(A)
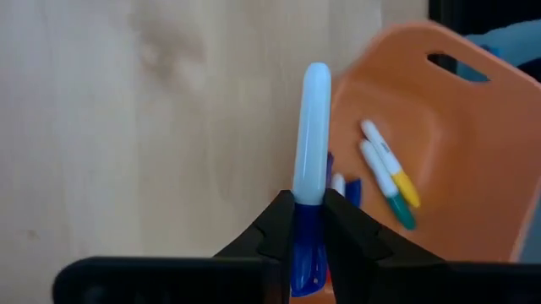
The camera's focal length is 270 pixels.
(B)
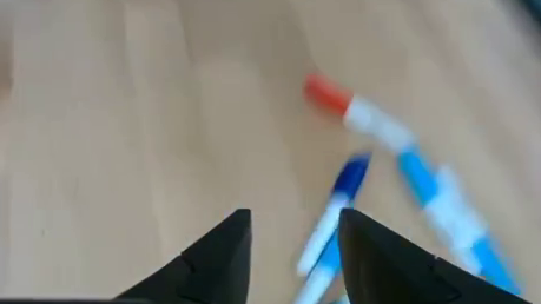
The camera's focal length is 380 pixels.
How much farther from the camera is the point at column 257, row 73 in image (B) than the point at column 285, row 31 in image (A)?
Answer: 104 millimeters
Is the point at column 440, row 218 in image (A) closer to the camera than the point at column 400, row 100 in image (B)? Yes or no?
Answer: yes
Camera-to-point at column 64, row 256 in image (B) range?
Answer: 236 millimeters
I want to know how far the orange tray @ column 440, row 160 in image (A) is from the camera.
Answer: 229 millimeters
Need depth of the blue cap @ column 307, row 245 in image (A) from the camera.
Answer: 92 millimeters
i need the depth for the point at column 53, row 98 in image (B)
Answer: 296 millimeters
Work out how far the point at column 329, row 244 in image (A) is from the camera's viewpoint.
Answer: 81 millimeters
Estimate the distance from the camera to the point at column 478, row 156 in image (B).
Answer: 270 millimeters
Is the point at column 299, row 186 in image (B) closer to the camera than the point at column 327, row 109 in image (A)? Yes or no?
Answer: no
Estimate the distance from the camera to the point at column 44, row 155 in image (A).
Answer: 171 millimeters
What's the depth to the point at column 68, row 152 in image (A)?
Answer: 174 millimeters
